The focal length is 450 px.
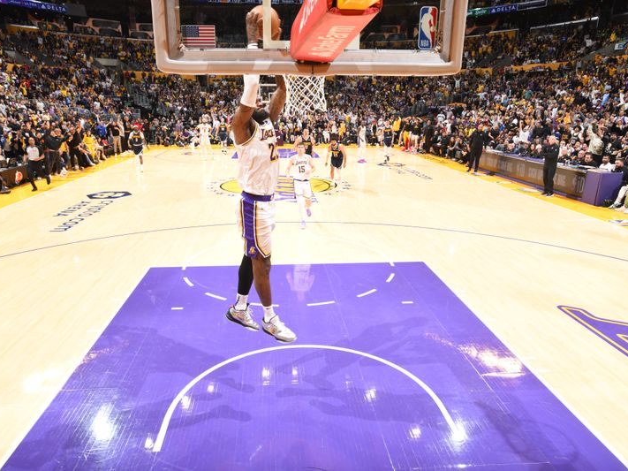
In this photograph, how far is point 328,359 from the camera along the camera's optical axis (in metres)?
4.79

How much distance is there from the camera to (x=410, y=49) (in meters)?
4.04

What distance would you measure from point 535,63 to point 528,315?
27.5 metres

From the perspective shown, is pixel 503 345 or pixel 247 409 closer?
pixel 247 409

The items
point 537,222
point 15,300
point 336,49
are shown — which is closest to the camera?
point 336,49

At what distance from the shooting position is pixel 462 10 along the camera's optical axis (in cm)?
364

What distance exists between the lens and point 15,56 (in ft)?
84.9

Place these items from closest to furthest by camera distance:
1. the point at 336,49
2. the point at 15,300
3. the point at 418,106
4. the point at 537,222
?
the point at 336,49
the point at 15,300
the point at 537,222
the point at 418,106

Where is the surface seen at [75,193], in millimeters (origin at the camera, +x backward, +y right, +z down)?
(-12869, -6927, -1205)

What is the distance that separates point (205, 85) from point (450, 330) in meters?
32.3

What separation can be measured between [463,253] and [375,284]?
237cm

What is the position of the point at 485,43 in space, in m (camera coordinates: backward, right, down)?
(-33.36, 12.47, -13.98)

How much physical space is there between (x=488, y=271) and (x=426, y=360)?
3131mm

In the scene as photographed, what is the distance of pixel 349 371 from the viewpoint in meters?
4.59

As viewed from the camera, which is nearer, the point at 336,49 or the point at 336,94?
the point at 336,49

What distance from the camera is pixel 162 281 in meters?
6.77

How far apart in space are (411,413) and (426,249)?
4768 millimetres

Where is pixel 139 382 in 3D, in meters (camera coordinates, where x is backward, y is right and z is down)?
(-4.34, -1.70, 1.43)

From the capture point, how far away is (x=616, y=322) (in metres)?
5.77

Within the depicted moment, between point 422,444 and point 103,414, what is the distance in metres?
2.73

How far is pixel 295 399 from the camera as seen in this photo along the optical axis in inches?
163

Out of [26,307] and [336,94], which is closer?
[26,307]

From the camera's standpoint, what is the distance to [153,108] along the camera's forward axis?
30311 millimetres
